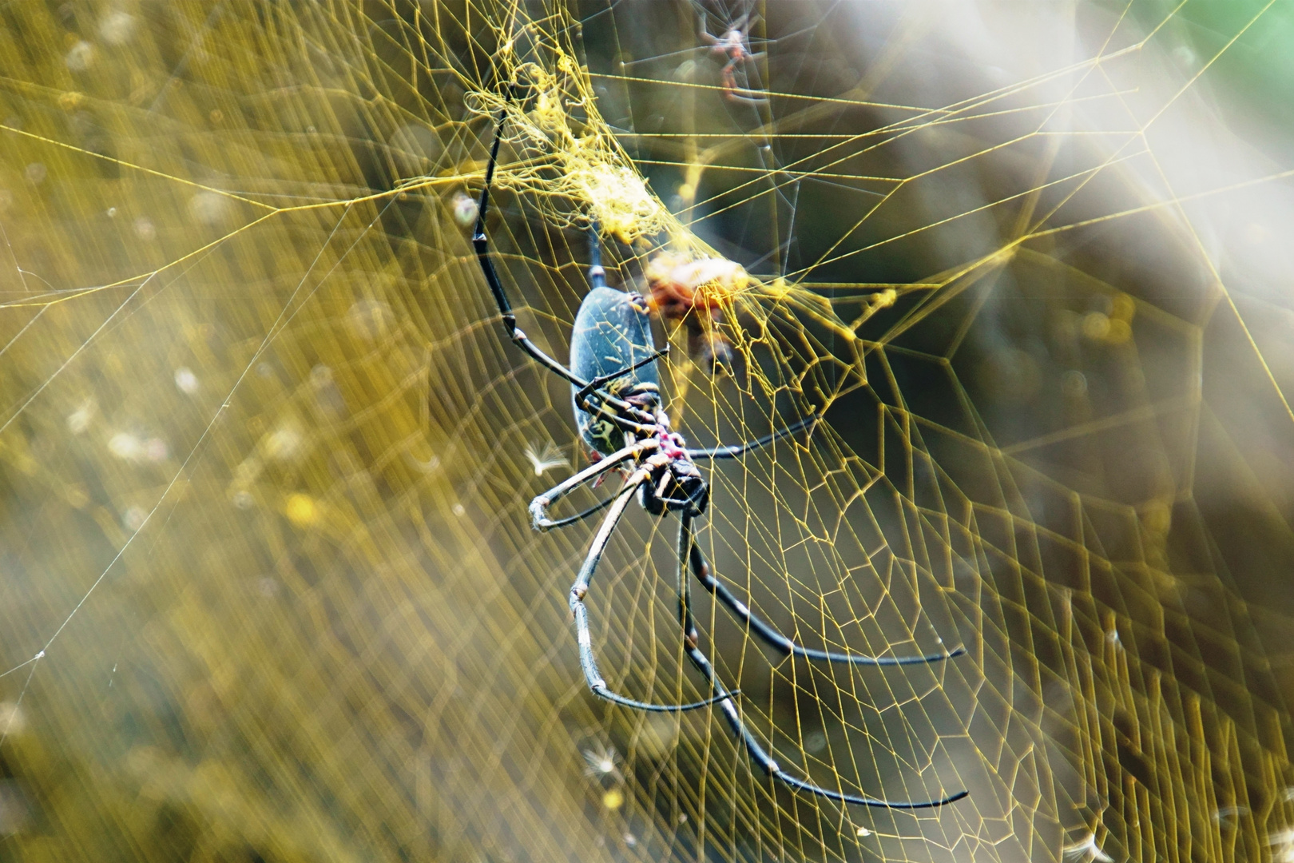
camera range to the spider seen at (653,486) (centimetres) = 12.9
